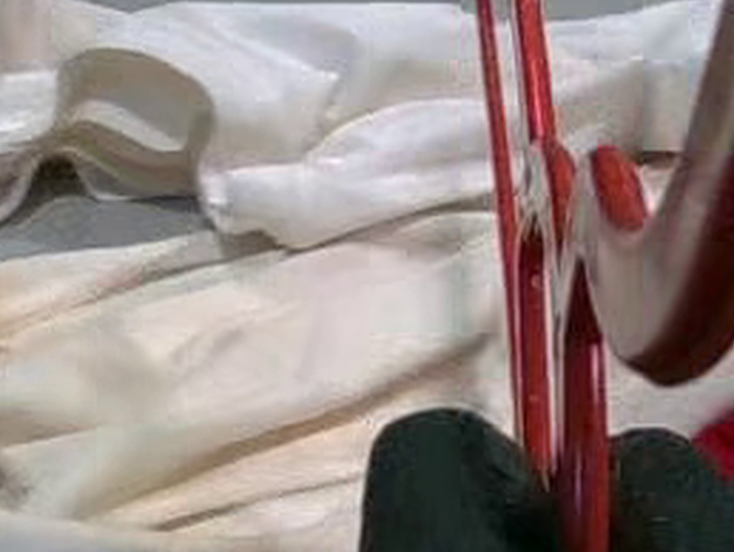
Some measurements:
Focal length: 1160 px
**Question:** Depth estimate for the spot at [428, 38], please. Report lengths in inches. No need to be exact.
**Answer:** 15

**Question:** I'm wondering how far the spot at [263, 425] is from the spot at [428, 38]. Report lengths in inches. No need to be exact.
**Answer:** 7

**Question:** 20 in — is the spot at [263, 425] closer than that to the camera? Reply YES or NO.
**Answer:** YES

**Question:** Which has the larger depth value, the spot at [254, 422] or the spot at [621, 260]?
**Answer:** spot at [254, 422]

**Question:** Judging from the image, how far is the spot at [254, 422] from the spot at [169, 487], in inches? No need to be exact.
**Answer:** 1

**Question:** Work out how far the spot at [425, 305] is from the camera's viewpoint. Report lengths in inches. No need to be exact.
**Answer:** 12

